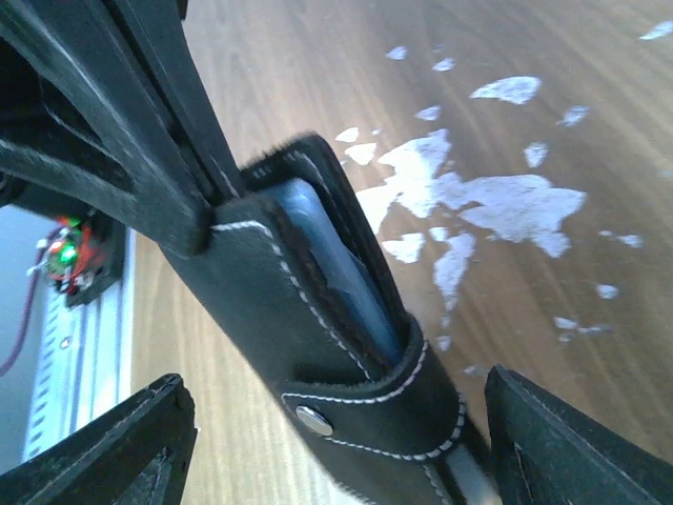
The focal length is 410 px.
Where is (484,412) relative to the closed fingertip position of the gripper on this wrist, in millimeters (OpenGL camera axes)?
(48, -20, -41)

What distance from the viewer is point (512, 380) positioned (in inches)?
3.38

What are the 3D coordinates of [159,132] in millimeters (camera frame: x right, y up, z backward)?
(-31, 21, -72)

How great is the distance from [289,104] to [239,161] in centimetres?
5.0

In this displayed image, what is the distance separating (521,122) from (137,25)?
0.473ft

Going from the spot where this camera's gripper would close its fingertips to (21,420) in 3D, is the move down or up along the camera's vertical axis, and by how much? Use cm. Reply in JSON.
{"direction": "down", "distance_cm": 10.2}

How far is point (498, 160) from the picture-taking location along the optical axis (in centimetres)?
16.5

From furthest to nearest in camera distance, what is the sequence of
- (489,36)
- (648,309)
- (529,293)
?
(489,36) > (529,293) > (648,309)

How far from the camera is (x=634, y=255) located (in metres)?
0.127

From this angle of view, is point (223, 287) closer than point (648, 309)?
Yes

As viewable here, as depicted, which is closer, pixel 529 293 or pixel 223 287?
pixel 223 287

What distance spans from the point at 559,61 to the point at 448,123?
0.160 ft

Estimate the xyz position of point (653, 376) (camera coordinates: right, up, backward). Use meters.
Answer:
(0.089, -0.034, -0.115)

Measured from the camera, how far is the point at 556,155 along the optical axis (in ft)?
0.500

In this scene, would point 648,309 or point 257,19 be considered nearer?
point 648,309

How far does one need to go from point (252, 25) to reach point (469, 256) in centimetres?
28.5

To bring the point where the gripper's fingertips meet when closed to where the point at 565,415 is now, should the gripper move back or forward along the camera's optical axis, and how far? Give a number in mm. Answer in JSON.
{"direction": "back", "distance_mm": 26}

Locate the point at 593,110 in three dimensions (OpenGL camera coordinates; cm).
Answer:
(9.4, 5.3, -15.0)

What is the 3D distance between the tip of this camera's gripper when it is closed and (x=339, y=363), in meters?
0.023

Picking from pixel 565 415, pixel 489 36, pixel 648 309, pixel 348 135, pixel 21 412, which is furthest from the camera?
pixel 21 412

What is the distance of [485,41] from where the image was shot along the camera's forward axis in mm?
190

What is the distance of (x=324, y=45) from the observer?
265 millimetres

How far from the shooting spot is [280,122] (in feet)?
0.865

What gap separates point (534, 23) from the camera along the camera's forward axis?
7.01 inches

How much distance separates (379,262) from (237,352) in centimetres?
15.1

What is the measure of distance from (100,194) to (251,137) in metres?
0.203

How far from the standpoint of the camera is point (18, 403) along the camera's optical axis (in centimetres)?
34.5
